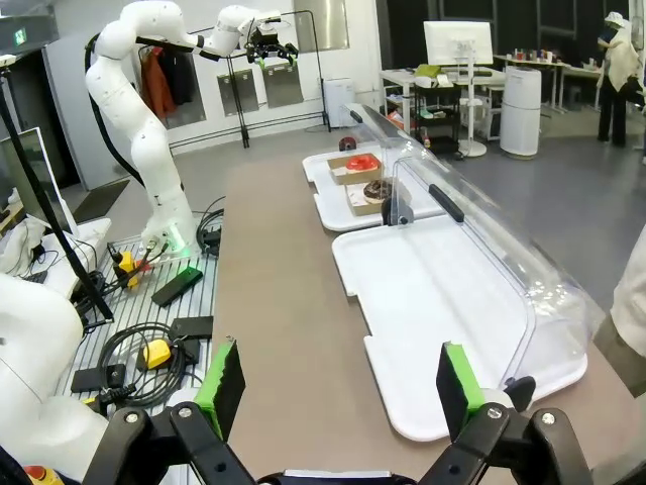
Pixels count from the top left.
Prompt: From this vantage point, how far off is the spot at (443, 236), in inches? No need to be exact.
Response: Around 29 in.

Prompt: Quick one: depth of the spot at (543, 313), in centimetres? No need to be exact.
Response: Its depth is about 33 cm.

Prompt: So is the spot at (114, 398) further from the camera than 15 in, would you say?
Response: yes

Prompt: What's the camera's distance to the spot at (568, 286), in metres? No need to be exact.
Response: 0.36 m, roughly.

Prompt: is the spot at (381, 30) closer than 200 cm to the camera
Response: no

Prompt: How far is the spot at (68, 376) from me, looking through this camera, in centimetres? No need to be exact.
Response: Approximately 71 cm.

